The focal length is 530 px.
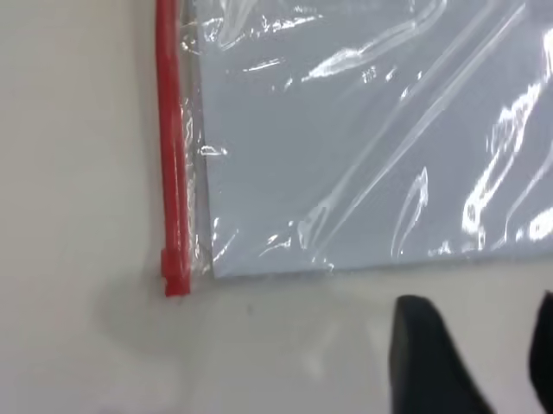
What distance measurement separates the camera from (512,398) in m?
0.224

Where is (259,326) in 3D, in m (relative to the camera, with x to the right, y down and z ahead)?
(-0.009, 0.045, 0.209)

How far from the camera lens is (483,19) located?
0.232 m

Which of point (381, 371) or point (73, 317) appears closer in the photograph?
point (381, 371)

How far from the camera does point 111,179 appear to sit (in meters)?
0.205

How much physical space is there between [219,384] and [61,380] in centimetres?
5.7

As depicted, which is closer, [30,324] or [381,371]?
[381,371]

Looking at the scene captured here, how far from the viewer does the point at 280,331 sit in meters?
0.210

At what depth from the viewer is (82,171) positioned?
205 millimetres

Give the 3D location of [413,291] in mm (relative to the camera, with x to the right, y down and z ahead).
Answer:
(54, 33, 219)

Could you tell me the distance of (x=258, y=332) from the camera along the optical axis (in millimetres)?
209

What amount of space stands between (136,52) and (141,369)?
124 mm

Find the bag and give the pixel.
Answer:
(363, 147)

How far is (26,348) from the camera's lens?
0.193 metres

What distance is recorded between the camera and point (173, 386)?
0.658ft

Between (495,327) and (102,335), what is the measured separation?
15.9 cm

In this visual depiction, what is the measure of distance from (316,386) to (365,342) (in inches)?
1.02
